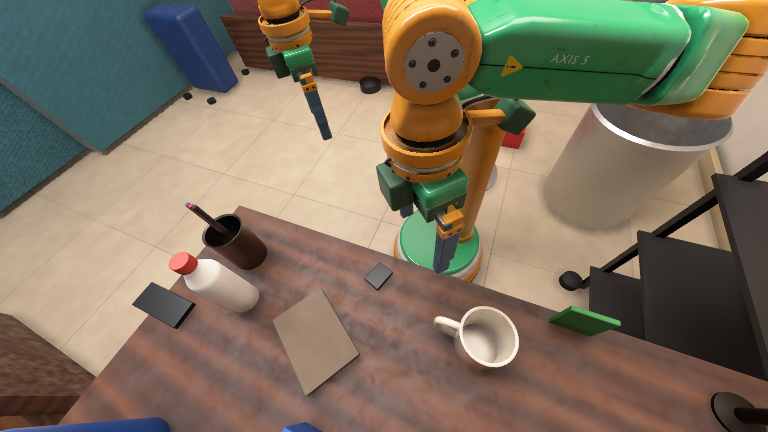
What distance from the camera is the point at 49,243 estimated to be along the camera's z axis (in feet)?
5.538

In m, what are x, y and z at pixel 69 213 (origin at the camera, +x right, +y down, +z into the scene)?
(-2.123, -0.017, 1.817)

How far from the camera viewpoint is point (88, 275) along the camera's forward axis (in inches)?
60.03

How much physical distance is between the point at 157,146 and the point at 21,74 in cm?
71.8

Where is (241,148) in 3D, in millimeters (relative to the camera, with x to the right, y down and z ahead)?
(-1063, -503, 2008)

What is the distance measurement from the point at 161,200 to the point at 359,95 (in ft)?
5.319

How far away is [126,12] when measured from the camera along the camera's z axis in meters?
2.007

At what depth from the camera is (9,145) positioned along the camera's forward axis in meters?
1.789

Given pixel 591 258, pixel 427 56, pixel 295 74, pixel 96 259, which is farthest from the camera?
pixel 96 259

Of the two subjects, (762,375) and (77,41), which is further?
(77,41)

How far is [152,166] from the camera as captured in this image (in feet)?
6.564

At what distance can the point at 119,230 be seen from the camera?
1.687m

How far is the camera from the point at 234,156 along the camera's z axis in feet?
6.450

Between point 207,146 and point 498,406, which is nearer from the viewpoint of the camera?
point 498,406

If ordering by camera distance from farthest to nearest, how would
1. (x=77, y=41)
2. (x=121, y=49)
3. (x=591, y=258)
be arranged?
1. (x=121, y=49)
2. (x=77, y=41)
3. (x=591, y=258)

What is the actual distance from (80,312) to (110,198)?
82.9cm

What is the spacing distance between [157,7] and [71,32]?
1.947ft

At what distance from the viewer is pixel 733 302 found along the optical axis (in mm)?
703

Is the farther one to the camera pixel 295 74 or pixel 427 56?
pixel 295 74

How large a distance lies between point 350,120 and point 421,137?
2.013m

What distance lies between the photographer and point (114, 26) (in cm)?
196.8

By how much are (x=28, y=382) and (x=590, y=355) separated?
5.589 feet

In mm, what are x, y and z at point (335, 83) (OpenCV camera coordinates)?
(-427, -1167, 2370)
